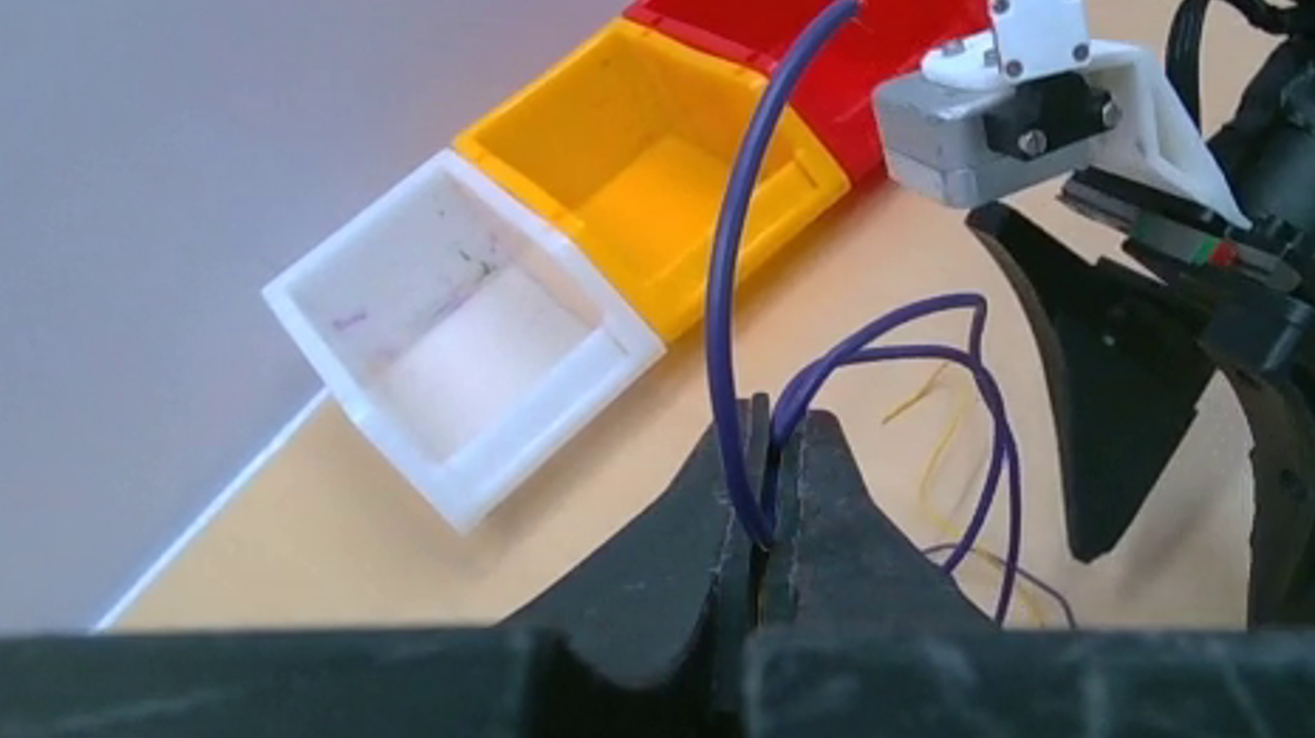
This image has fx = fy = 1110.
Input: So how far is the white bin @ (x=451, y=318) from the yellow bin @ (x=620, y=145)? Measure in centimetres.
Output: 13.7 centimetres.
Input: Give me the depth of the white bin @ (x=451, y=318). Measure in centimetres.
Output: 61.3 centimetres.
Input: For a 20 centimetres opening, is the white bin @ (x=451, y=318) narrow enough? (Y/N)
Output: Y.
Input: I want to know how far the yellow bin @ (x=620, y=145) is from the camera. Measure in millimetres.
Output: 642 millimetres.
